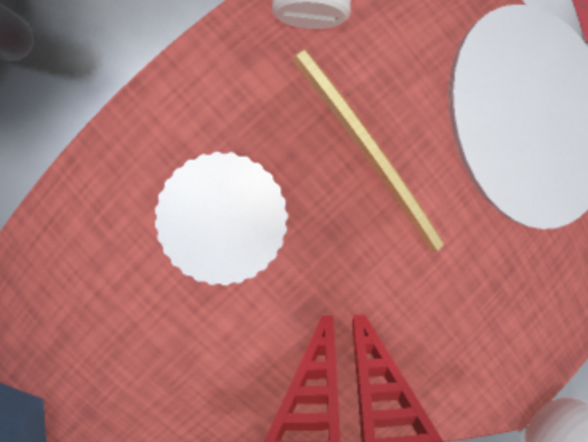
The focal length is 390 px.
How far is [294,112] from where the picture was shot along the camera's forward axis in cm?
11.9

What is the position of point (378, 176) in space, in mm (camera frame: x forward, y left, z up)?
(125, -27, 14)

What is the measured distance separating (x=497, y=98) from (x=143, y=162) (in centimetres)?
12.2

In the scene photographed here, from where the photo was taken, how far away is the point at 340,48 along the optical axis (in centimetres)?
11.8

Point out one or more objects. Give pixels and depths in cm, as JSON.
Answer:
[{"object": "coaster", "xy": [531, 116], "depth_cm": 12.5}, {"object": "cap", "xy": [221, 218], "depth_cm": 10.7}, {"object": "ball", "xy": [564, 437], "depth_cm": 11.7}]

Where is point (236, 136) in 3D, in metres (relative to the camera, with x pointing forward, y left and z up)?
(0.118, 0.018, 0.026)

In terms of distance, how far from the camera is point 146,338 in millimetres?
121

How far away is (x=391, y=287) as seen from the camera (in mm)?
130

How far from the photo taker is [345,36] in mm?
118

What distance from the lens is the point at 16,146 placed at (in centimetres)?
11.0

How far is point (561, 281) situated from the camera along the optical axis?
140 mm

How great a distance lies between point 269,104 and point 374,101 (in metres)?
0.034

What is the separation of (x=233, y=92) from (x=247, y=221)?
41 mm

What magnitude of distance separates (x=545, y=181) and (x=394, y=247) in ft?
0.222

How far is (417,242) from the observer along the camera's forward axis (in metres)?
0.129
